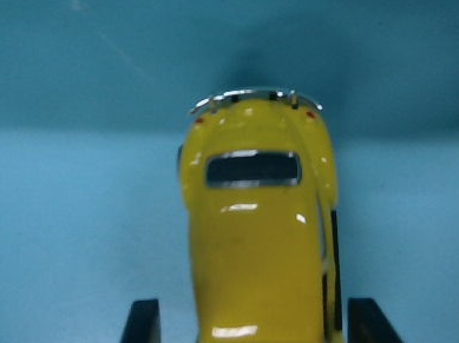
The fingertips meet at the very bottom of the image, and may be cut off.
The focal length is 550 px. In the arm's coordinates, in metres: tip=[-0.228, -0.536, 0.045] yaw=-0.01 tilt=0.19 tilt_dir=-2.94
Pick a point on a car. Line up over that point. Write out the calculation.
Car: pixel (258, 180)
Where the gripper would land: (254, 331)
Gap right in the image ≈ 0.002 m
Gap up in the image ≈ 0.046 m
Image right, in the arm's axes = (cos(yaw), sin(yaw)) = (cos(-0.01), sin(-0.01)) = (1.000, -0.010)
Image up, in the arm's axes = (-sin(yaw), cos(yaw)) = (0.010, 1.000)
Move = gap right × image right + gap up × image up = 0.002 × (1.000, -0.010) + 0.046 × (0.010, 1.000) = (0.002, 0.046) m
Target = tip + move = (-0.228, -0.536) + (0.002, 0.046) = (-0.226, -0.490) m
Distance to move = √(0.002² + 0.046²) = 0.046 m
Lined up before moving (within 0.02 m)? 0.046 ≥ 0.02, so no
